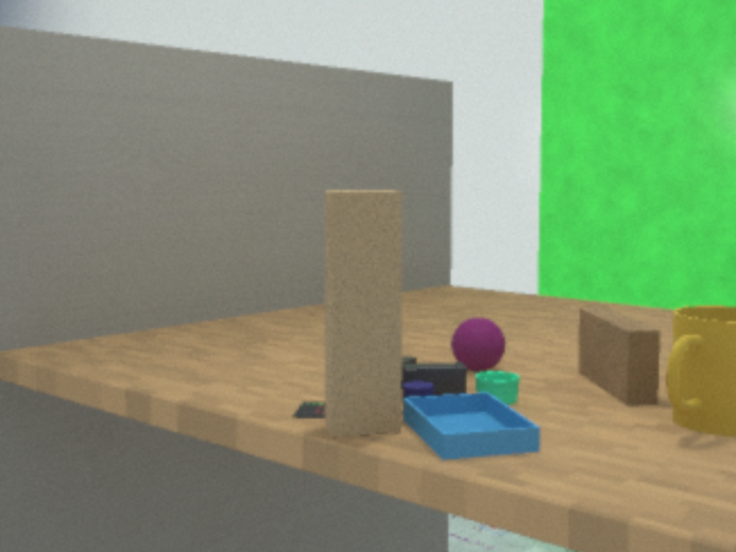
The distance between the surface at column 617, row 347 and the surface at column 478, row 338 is 15.1 centimetres.
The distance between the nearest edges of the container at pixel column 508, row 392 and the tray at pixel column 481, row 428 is 2.8 centimetres.
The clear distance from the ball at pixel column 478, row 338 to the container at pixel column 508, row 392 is 7.6 centimetres.
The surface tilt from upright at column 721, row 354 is 1 degree.
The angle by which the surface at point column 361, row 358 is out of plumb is 0 degrees.
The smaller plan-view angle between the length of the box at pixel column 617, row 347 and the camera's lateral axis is 84 degrees.
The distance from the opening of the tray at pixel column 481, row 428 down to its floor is 1.6 centimetres.
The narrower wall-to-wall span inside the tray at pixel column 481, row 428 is 7.1 centimetres.
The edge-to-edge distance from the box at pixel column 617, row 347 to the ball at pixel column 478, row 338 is 7.6 centimetres.
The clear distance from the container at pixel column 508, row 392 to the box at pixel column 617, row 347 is 9.1 centimetres.
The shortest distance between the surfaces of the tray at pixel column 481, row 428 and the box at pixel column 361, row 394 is 1.1 centimetres.
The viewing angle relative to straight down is 83 degrees.
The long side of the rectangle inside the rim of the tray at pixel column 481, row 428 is 10.8 centimetres.
